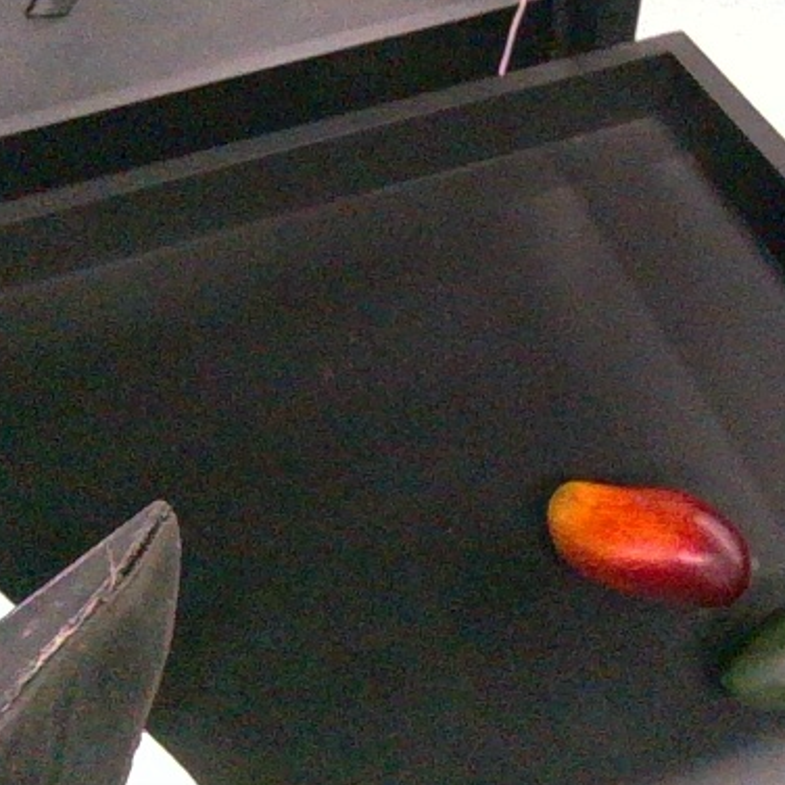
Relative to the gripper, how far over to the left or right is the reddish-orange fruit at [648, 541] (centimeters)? right by 10.7 cm
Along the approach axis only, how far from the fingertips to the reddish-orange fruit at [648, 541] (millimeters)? 291 mm
